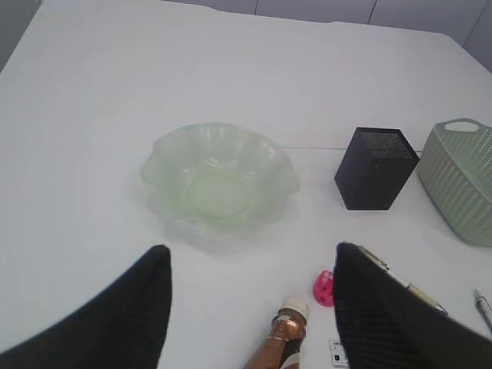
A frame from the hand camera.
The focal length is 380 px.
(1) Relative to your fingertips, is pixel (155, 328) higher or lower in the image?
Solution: Lower
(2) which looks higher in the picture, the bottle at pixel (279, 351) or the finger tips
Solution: The finger tips
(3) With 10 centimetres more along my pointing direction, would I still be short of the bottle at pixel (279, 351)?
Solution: Yes
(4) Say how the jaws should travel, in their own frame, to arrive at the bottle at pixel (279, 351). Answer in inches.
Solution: 1.1 inches right, then 8.5 inches down, then 6.9 inches forward
